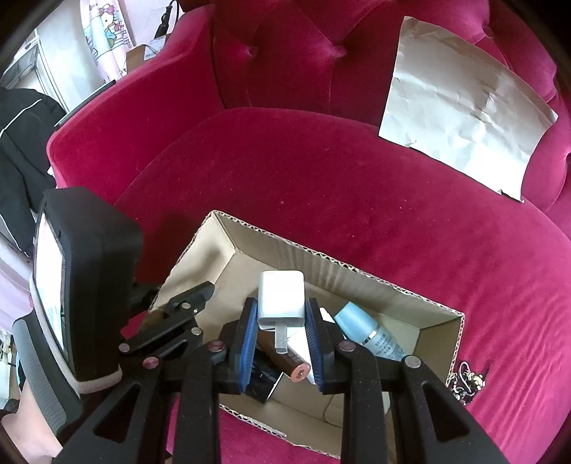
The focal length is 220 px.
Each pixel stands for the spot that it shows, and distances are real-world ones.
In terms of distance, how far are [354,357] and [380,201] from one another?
0.723 ft

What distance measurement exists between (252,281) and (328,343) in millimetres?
141

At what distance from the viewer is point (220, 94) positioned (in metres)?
0.427

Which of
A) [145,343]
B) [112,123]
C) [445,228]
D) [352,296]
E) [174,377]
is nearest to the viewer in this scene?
[174,377]

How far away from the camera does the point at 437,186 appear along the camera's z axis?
0.246 metres

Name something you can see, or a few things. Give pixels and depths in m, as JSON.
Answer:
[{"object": "charger", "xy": [282, 298], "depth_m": 0.115}, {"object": "box", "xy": [443, 321], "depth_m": 0.132}]

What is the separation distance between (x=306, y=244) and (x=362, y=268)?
2.52 inches

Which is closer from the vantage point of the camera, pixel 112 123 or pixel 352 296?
pixel 352 296

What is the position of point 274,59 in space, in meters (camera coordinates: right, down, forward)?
(-0.016, -0.377, 0.327)

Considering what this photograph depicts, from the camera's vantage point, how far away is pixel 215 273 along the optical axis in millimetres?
210

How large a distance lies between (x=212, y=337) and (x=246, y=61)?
0.516 metres

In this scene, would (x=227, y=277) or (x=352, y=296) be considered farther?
(x=227, y=277)

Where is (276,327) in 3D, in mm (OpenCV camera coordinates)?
(-3, 44, 112)

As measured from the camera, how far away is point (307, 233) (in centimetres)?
23.9

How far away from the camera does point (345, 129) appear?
32.6 cm

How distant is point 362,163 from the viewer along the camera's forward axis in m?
0.281

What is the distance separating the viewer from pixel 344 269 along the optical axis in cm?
15.0

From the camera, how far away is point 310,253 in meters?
0.155
